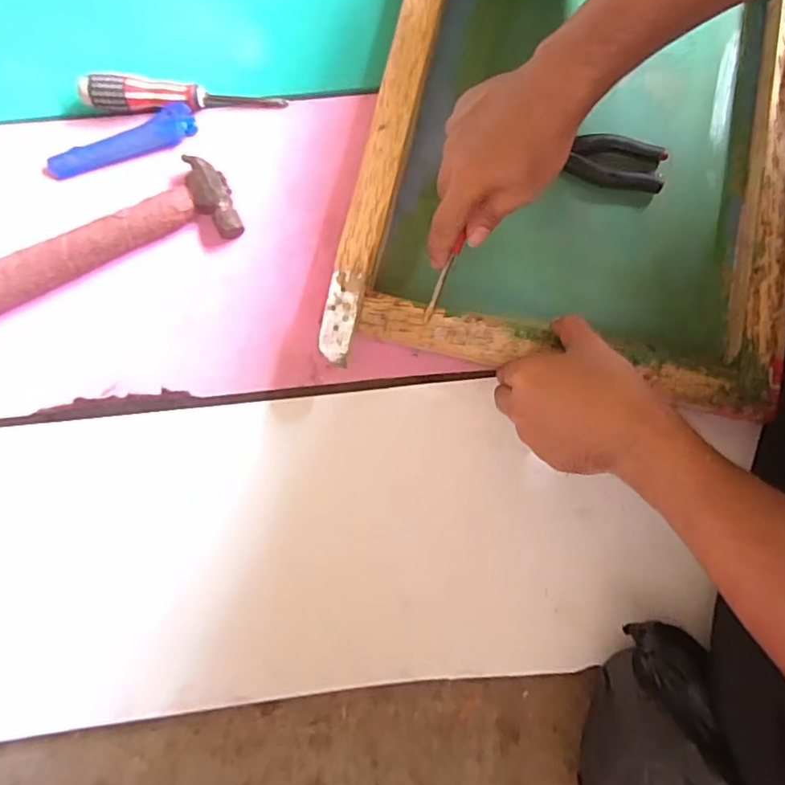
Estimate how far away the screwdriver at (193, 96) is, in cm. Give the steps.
Edges: (80, 100), (287, 101)
True size across the line of sight ≈ 19.0 cm
Size in pixels = √((287 - 80)² + (101 - 100)²) = 207 px
Focal length ≈ 590 px
Distance from the camera = focal length · true size / size in pixels = 590 · 19.0 / 207 = 54.2 cm
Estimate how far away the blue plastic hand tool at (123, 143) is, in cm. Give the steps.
Edges: (49, 177), (193, 113)
True size across the line of sight ≈ 14.4 cm
Size in pixels = √((193 - 49)² + (177 - 113)²) = 158 px
Distance from the camera = focal length · true size / size in pixels = 590 · 14.4 / 158 = 53.8 cm
